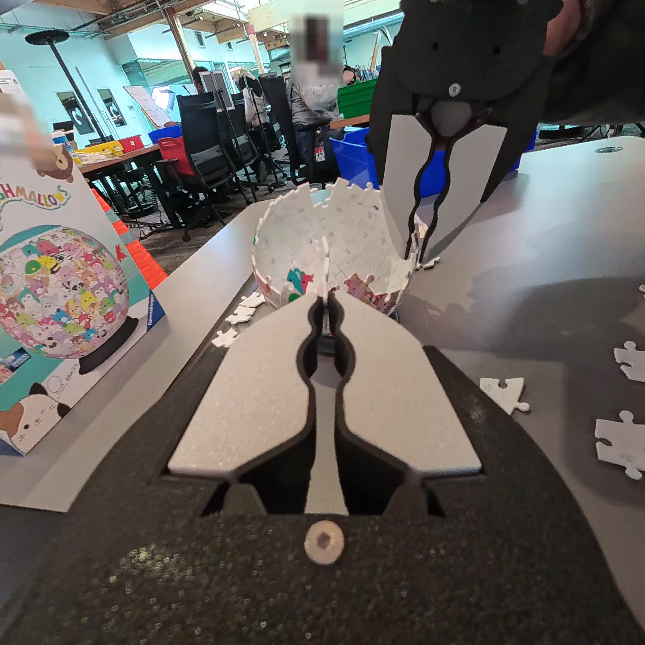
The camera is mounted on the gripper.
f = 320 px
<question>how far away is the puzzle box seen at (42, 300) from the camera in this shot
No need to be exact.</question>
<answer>0.28 m</answer>
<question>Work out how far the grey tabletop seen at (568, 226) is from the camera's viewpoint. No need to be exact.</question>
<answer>0.35 m</answer>
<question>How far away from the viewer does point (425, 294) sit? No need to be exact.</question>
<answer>0.31 m</answer>
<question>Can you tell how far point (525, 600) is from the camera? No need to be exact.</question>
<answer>0.04 m</answer>
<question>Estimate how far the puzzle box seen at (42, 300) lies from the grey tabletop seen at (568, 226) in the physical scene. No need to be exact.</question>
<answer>0.52 m</answer>
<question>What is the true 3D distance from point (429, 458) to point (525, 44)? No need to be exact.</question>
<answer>0.20 m</answer>
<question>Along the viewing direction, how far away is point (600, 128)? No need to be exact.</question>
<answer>2.77 m</answer>
